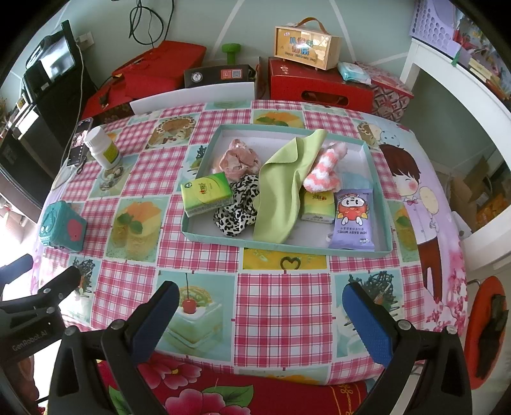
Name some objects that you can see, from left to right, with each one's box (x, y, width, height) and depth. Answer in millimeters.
- green yellow box: [181, 172, 53, 45], 236 mm
- teal rectangular tray: [181, 124, 212, 134], 352 mm
- teal container: [181, 124, 212, 134], 270 mm
- pink scrunchie: [213, 139, 48, 43], 275 mm
- green cloth: [253, 129, 74, 114], 262 mm
- red cardboard box: [269, 57, 105, 56], 440 mm
- green yellow box: [301, 189, 34, 35], 258 mm
- pink white fuzzy scrunchie: [303, 142, 44, 51], 230 mm
- purple snack package: [329, 189, 46, 62], 237 mm
- red cardboard box: [355, 62, 59, 60], 460 mm

